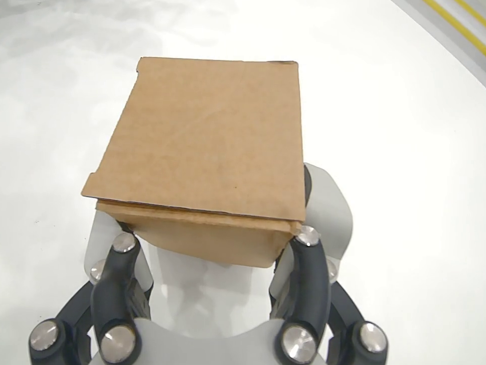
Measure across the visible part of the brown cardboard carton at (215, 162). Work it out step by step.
Real size ≈ 7.6 cm
Edges: (102, 159), (303, 165)
Apparent size = √((303 - 102)² + (165 - 159)²) = 201 px
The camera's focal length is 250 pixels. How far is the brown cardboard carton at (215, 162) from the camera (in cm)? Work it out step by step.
Distance = focal length · real size / apparent size = 250 · 7.6 / 201 = 9.5 cm
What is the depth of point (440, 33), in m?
1.052
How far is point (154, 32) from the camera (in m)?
0.255
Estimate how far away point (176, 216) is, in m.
0.085
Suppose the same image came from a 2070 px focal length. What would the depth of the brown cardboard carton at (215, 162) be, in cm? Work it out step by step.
Distance = focal length · real size / apparent size = 2070 · 7.6 / 201 = 78.3 cm
